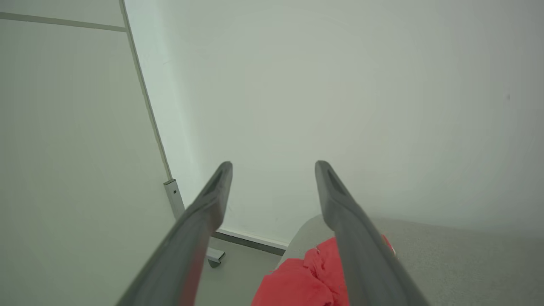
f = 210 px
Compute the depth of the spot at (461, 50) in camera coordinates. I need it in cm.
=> Approximately 41.1 cm
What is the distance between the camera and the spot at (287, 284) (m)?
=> Approximately 0.266 m
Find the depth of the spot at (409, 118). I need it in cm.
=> Approximately 48.7 cm
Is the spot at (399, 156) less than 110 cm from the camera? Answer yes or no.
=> Yes
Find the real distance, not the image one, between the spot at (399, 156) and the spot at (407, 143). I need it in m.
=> Approximately 0.037 m
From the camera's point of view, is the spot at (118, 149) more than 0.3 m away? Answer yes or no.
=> Yes
